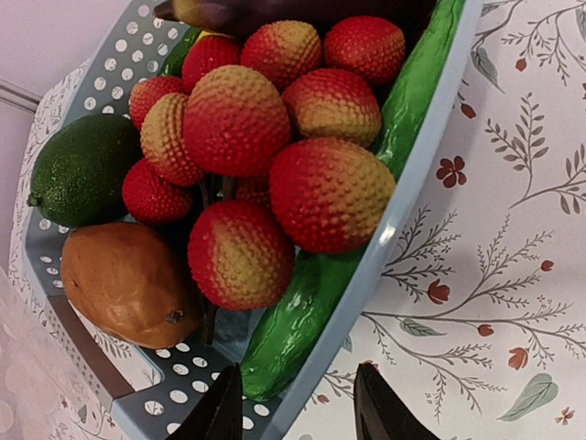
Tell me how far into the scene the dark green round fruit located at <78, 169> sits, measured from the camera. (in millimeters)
133 mm
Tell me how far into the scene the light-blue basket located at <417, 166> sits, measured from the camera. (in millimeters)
70 mm
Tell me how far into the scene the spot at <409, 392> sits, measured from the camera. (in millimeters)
133 mm
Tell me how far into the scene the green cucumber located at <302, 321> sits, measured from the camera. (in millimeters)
119 mm
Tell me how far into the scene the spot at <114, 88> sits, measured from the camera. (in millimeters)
177 mm
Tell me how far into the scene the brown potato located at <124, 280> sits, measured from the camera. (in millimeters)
116 mm
